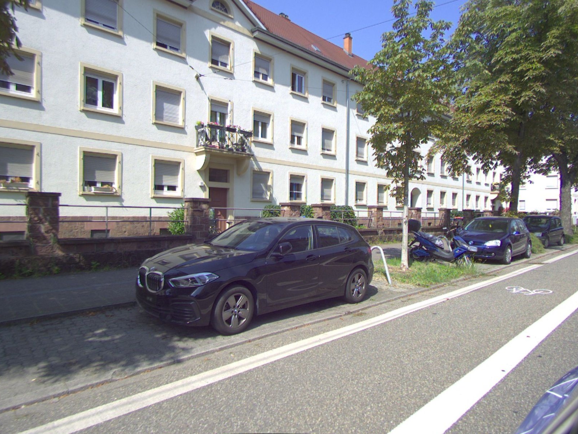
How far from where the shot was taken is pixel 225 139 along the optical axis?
16.3m

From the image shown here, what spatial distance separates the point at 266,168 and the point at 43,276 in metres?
13.3

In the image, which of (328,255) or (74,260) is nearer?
(328,255)

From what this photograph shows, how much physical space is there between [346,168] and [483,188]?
25095 millimetres

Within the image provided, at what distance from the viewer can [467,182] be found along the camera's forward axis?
126 feet

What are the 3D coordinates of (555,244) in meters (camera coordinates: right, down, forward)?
(13.27, 1.32, 18.73)

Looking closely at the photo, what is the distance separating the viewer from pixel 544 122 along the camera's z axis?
16.6m

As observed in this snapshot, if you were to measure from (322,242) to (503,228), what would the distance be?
887 centimetres

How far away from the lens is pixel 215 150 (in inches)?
626

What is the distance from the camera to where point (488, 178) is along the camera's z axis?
43228 mm

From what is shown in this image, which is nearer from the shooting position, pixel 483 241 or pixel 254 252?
pixel 254 252

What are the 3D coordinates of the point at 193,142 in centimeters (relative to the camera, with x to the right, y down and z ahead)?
(-436, -325, 1598)

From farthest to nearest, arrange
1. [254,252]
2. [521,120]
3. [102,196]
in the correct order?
[521,120], [102,196], [254,252]

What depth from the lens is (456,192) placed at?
36.9m

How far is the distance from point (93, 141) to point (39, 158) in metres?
1.90

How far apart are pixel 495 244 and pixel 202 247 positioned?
10.2 m

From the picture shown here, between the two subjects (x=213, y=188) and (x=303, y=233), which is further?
(x=213, y=188)

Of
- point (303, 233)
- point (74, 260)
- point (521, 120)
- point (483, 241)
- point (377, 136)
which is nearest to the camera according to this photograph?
point (303, 233)

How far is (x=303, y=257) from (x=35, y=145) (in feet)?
37.3

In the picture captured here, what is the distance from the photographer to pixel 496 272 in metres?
9.99

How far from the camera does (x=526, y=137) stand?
15.9m

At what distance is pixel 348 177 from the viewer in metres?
24.1

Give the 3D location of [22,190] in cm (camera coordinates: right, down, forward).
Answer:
(-892, -85, 1154)
